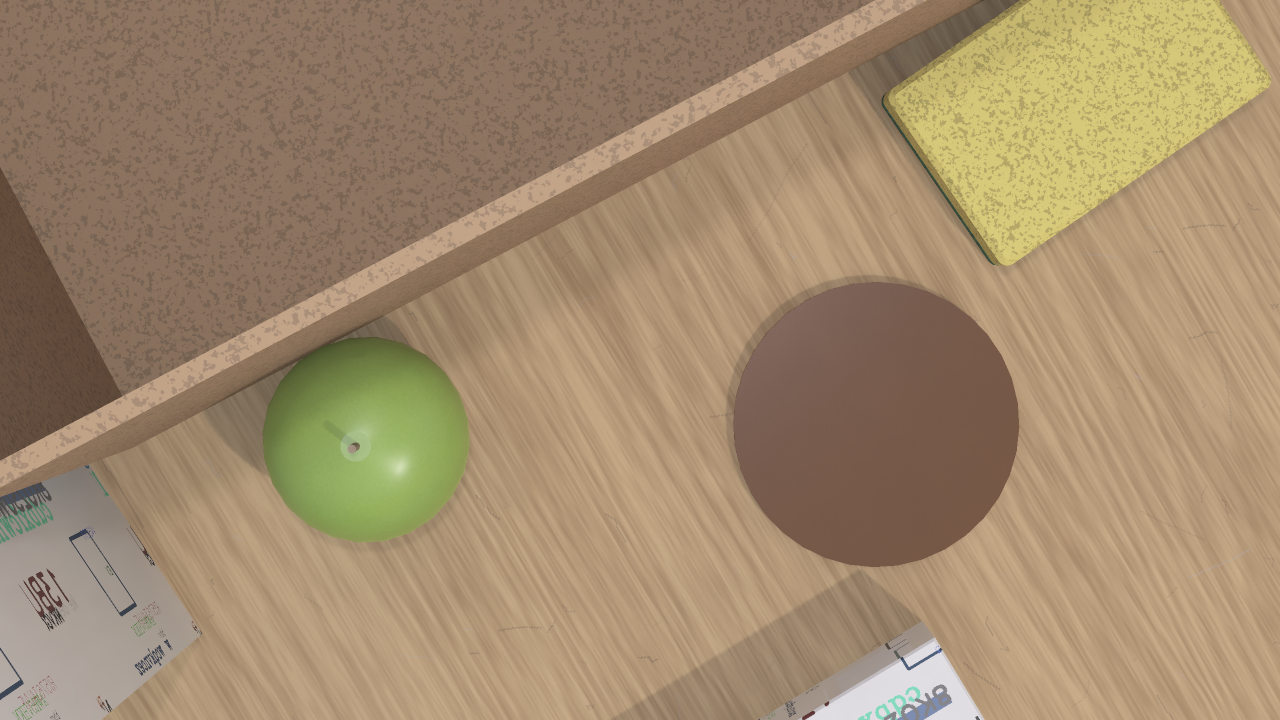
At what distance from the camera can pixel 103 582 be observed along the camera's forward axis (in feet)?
2.40

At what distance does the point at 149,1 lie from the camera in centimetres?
78.9

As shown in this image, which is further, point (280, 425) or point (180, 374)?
point (280, 425)

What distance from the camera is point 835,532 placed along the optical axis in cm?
79.5

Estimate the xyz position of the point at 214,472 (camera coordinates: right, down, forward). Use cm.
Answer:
(-13.6, 3.6, 79.8)

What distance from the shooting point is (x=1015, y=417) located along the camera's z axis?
0.79 meters

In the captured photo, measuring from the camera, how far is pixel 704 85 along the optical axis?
2.592 feet

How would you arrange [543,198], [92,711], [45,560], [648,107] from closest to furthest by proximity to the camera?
[543,198] → [92,711] → [45,560] → [648,107]

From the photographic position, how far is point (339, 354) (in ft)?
2.47

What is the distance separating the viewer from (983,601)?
0.80 meters

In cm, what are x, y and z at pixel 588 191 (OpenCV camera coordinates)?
(-1.4, -4.4, 65.4)

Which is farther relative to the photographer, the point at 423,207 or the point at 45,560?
the point at 423,207

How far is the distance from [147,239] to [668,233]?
16.6cm

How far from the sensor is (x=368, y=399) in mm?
741

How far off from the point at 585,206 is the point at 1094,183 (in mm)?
157

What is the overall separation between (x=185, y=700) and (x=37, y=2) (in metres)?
0.23

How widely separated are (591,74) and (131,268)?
15.9 cm
